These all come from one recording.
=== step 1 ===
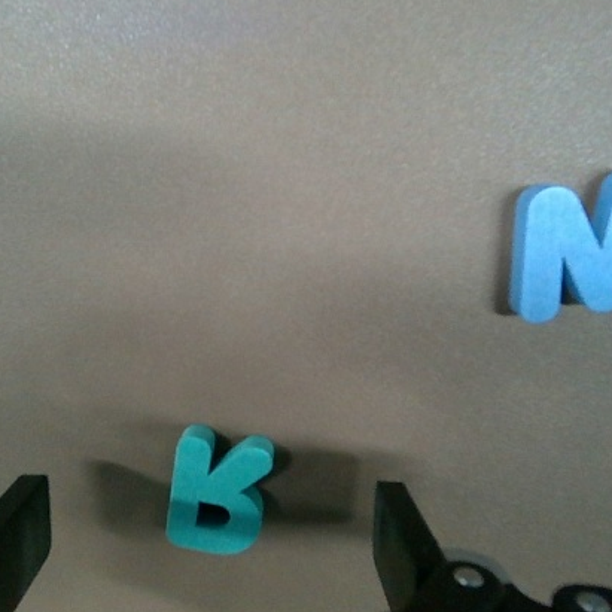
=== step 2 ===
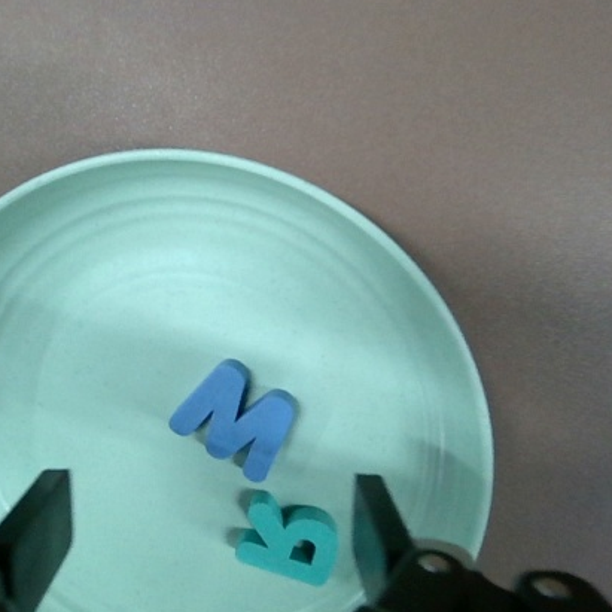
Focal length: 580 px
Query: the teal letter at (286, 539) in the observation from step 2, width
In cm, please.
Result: About 3.0 cm.
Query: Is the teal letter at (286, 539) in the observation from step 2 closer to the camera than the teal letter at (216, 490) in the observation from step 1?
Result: No.
